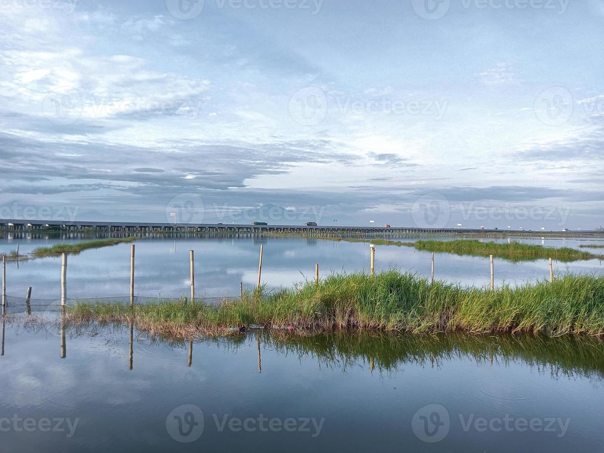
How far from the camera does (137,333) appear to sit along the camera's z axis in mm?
10820

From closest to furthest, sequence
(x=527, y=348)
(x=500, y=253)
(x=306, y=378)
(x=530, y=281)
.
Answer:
(x=306, y=378) → (x=527, y=348) → (x=530, y=281) → (x=500, y=253)

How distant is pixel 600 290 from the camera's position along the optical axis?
483 inches

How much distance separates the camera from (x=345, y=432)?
640 cm

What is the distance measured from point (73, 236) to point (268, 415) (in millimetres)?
68856

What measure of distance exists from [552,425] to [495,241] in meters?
70.9

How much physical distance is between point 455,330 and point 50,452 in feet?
32.2

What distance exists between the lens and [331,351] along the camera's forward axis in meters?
10.1

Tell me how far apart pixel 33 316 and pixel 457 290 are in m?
12.0

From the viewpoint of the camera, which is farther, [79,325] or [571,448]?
[79,325]

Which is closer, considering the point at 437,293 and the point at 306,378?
the point at 306,378

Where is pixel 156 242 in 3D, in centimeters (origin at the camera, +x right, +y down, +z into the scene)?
(-1949, 214, 5756)

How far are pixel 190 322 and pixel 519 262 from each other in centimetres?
3022

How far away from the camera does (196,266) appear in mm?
27328

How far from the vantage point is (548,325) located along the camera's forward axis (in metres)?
11.9

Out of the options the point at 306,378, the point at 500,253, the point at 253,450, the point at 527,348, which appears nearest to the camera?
the point at 253,450

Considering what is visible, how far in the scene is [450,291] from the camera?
12.4 metres

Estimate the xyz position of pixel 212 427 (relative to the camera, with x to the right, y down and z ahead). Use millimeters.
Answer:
(-1361, 3055, 6504)

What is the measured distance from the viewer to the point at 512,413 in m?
7.14

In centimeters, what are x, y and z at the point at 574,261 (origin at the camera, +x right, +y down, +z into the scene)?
(2201, 286, 3466)

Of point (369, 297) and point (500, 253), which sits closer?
point (369, 297)

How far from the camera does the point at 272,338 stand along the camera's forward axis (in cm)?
1091

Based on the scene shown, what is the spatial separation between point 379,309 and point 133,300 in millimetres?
7425
